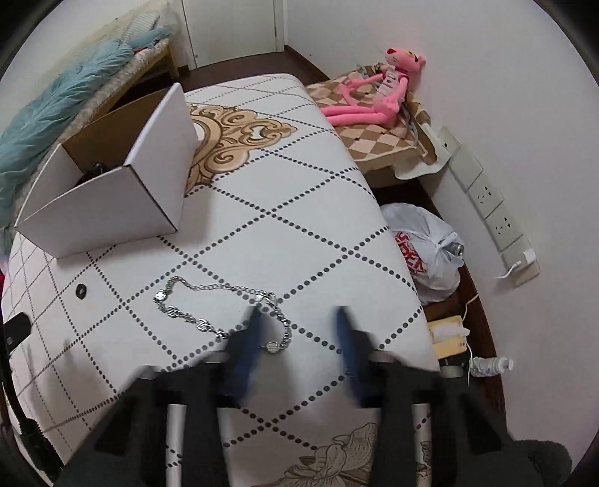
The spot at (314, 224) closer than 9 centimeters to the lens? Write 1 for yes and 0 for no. 0
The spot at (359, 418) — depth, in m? 0.102 meters
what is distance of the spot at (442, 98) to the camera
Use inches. 16.5 inches
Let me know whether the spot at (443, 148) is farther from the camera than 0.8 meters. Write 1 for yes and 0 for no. 0
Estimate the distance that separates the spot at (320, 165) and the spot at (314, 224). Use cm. 5.9 centimeters
